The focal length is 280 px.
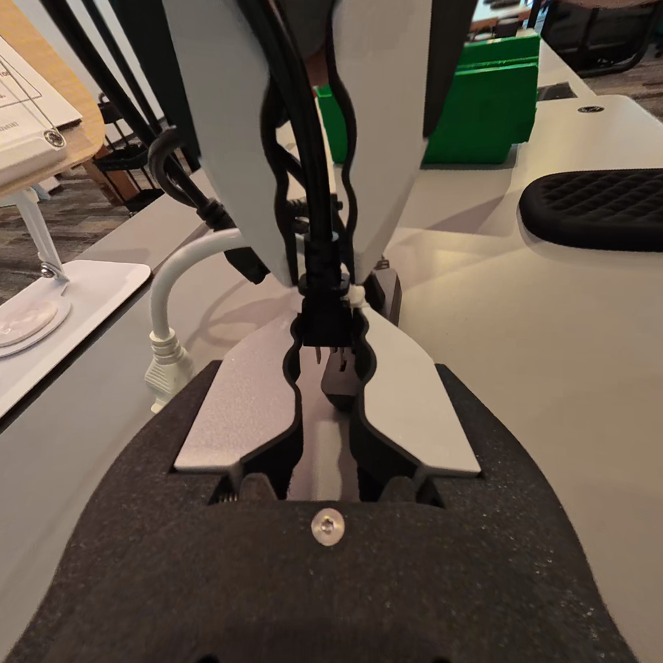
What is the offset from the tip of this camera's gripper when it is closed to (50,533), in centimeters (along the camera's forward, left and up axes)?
(1.8, 16.3, -12.6)

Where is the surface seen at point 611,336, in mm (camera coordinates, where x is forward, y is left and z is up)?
(192, -193, -3)

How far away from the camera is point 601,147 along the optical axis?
1.217 feet

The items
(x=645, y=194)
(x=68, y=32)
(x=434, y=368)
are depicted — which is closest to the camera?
(x=434, y=368)

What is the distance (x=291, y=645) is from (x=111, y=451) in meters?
0.21

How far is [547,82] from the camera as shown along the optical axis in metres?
0.67

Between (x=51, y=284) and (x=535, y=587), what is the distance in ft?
1.58

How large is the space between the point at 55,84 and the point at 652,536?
1.627ft

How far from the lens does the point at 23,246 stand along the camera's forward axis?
2274mm

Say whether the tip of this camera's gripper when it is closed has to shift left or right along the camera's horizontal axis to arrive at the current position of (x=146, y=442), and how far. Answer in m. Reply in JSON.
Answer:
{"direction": "left", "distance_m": 0.044}

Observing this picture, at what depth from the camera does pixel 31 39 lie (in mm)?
228

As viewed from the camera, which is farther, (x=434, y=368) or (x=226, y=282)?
(x=226, y=282)

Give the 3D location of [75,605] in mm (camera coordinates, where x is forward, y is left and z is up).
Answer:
(43, 40, -43)

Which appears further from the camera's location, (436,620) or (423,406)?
(423,406)

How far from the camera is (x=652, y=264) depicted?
0.748ft

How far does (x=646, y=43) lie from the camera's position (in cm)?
134.8

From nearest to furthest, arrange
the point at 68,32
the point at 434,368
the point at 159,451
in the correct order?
the point at 159,451, the point at 434,368, the point at 68,32

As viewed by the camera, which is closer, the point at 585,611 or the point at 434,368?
the point at 585,611

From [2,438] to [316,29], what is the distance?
1.072 feet

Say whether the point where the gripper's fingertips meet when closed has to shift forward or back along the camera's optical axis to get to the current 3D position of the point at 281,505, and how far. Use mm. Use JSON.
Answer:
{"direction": "back", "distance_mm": 92}

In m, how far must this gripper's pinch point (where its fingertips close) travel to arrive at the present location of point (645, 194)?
0.34

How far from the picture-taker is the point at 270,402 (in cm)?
7.8

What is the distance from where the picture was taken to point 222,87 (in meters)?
0.08

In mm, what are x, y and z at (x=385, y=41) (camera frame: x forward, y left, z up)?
(75, -15, 78)

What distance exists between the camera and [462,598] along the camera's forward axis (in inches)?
1.64

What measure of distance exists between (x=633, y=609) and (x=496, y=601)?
0.14 metres
